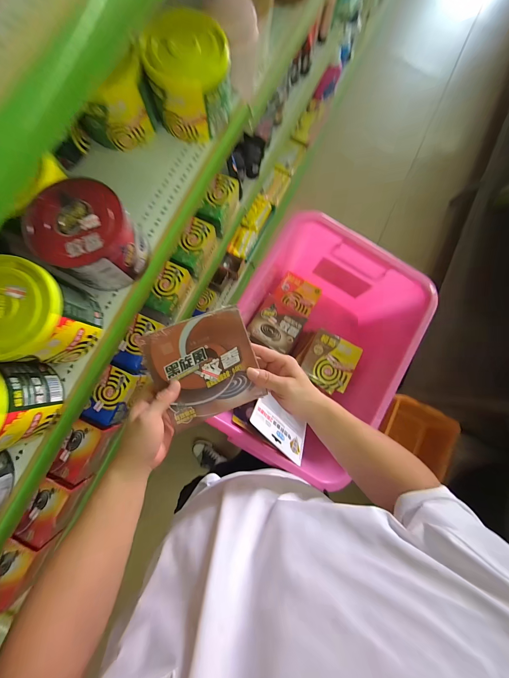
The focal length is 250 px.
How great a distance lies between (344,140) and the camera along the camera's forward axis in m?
1.697

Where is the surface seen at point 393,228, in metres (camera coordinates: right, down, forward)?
(0.768, -0.614, 1.394)

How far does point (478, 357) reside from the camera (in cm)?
105.5

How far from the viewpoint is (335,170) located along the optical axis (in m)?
1.747

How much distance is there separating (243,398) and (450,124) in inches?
79.16

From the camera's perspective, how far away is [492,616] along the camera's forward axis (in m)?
0.171

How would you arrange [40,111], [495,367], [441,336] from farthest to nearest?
1. [441,336]
2. [495,367]
3. [40,111]

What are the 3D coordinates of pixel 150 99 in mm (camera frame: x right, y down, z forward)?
(-181, -416, 436)

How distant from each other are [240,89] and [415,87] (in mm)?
1708

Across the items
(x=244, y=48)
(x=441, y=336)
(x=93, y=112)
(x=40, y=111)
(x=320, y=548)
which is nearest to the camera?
(x=40, y=111)

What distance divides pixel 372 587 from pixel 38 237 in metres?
0.540

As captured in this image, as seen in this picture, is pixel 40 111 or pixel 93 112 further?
pixel 93 112

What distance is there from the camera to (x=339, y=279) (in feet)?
2.505

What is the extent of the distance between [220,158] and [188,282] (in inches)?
12.52

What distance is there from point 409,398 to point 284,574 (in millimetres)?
1037

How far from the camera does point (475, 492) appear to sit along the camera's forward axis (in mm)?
1059

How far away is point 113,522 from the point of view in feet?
0.940

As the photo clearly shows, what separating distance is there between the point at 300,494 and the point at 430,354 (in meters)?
1.266

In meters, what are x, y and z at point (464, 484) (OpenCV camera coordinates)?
(0.916, 0.637, 1.098)

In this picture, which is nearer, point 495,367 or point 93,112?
point 93,112

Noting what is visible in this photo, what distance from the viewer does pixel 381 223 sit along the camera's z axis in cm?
146.6

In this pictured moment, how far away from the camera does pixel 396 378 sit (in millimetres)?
552
